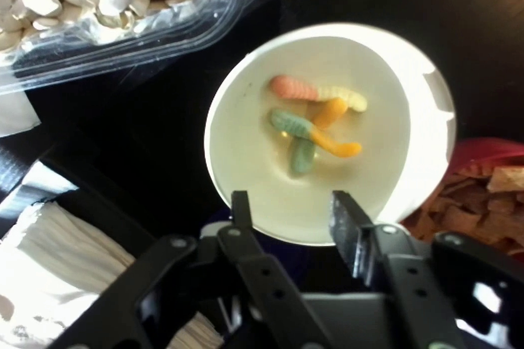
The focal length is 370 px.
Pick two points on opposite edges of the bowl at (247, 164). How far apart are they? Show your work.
True size ≈ 11.0 cm
Opposite edges: (210, 174), (448, 90)
Apparent size = √((448 - 210)² + (174 - 90)²) = 252 px
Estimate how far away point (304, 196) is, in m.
0.21
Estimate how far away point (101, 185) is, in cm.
24.1
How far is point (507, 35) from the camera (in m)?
0.20
